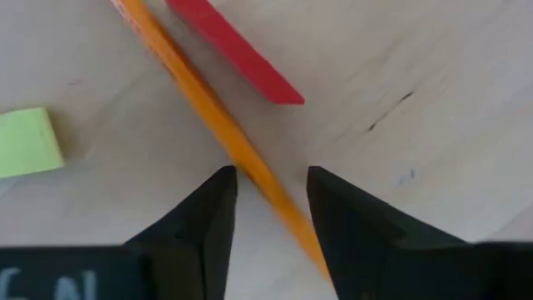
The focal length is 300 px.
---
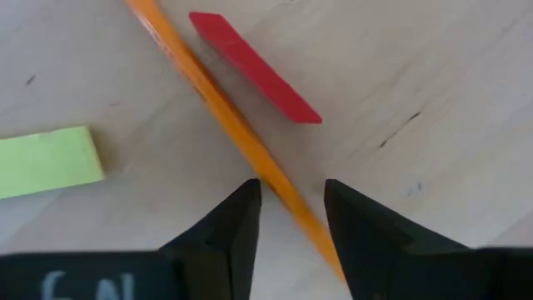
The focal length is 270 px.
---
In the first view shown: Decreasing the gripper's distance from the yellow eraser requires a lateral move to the left.
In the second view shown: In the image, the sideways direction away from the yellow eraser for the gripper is right.
